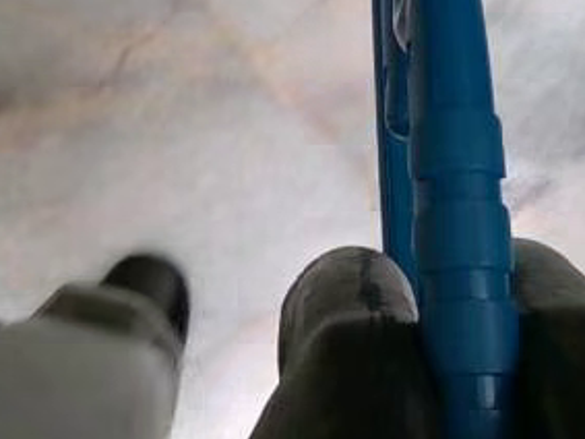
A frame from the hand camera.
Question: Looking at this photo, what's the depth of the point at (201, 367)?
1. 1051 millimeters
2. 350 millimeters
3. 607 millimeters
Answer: 3

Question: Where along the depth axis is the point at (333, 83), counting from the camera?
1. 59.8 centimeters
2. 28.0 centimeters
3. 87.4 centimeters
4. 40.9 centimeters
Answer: 1

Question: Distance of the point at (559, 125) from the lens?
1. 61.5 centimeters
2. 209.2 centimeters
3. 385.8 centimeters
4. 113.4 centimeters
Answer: 1

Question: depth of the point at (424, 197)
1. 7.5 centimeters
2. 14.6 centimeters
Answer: 1

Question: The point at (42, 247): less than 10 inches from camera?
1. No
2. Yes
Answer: 1

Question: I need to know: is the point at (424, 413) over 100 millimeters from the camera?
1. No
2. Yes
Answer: 1

